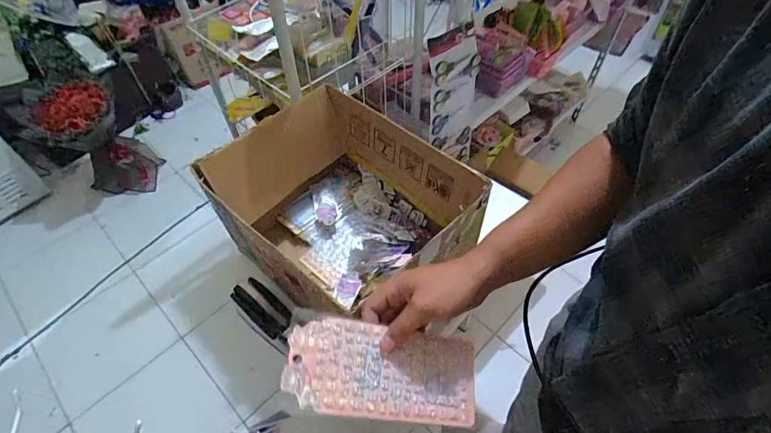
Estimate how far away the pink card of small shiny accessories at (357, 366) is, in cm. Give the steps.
Opposite edges: (284, 365), (474, 385)
True size ≈ 20.8 cm
Size in pixels = √((474 − 284)² + (385 − 365)²) = 191 px
Focal length ≈ 420 px
Distance = focal length × true size ÷ size in pixels = 420 × 20.8 ÷ 191 = 45.7 cm
